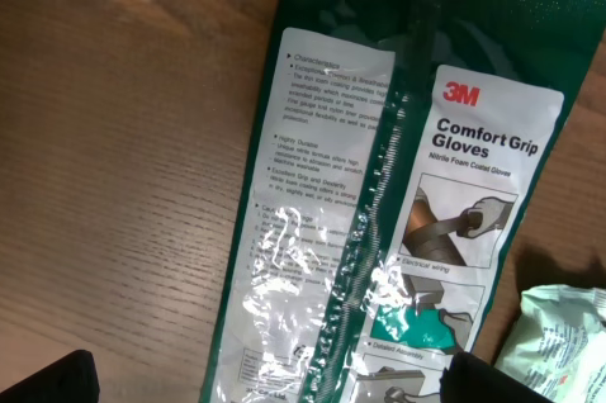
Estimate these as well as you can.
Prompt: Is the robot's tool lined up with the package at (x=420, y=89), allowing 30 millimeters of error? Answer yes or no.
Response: no

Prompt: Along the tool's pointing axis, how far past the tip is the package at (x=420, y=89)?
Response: about 115 millimeters

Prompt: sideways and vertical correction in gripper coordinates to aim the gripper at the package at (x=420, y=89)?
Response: right by 67 millimeters, then up by 48 millimeters

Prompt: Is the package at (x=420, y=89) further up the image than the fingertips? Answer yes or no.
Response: yes

